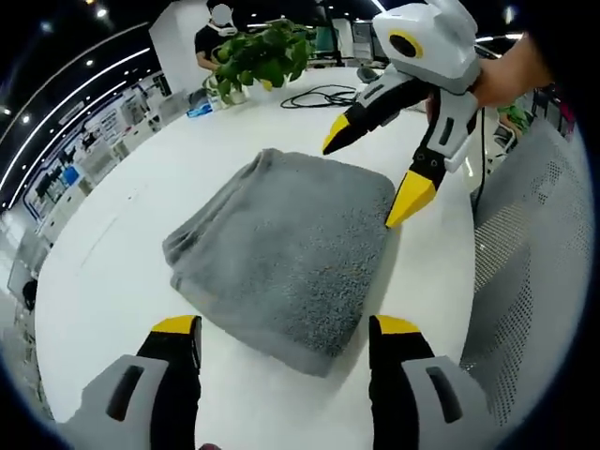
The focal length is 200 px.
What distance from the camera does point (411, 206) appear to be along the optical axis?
119 mm

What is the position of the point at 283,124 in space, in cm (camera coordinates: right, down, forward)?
(-2.2, -23.1, 39.8)

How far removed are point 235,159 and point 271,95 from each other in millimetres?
462

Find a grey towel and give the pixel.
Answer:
(281, 248)

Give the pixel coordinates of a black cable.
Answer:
(323, 96)

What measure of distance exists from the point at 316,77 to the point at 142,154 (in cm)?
93.2

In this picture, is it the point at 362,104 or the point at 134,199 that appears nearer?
the point at 362,104

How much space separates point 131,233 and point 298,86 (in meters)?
0.81

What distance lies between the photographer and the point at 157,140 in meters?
0.64

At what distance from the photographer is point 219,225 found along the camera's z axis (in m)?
0.17

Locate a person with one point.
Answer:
[211,37]

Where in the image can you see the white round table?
(112, 253)

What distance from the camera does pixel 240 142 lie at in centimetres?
36.9

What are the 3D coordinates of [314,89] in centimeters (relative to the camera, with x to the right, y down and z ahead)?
(7.7, -51.2, 60.1)

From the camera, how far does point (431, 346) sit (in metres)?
0.10

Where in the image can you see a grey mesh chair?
(534, 244)

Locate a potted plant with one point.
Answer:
(262, 52)

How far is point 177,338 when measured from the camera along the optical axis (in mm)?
72

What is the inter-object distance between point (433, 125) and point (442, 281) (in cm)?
13.1

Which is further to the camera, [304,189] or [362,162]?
[362,162]

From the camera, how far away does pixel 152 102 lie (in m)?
2.02

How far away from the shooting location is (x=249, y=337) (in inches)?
4.37

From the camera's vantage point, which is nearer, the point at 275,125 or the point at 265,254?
the point at 265,254
